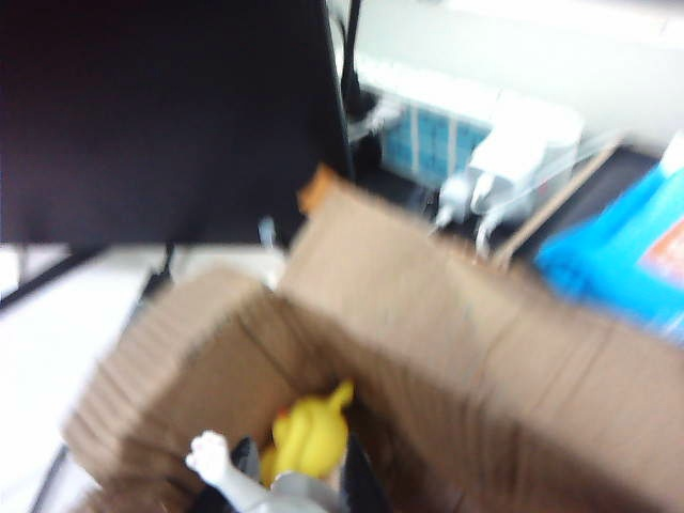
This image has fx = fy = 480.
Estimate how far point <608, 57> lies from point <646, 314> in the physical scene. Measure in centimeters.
27.2 cm

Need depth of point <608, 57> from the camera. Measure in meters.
0.361 m

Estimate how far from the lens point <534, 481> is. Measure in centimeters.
16.5 cm

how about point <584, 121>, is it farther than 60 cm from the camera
No

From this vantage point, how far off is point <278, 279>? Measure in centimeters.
21.5 cm

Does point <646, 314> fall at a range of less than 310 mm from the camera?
Yes

